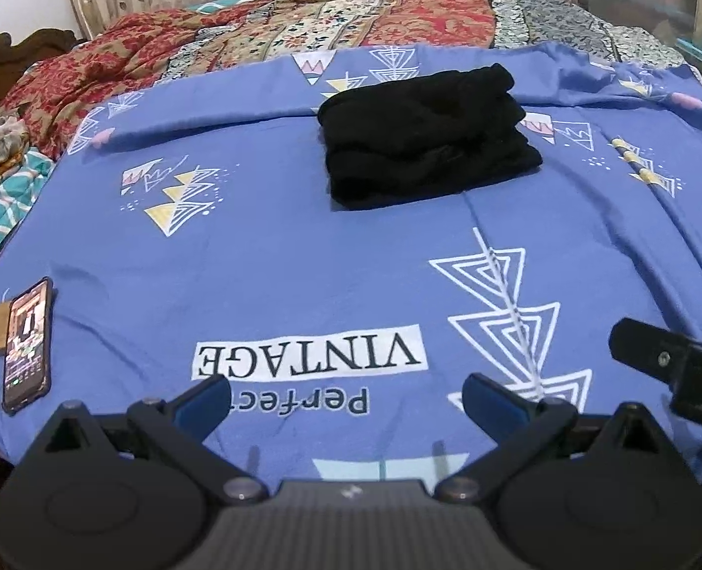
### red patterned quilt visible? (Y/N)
Y

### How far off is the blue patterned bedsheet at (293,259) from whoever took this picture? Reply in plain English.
Estimated at 32.1 cm.

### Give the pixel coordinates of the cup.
This photo doesn't show any cup.

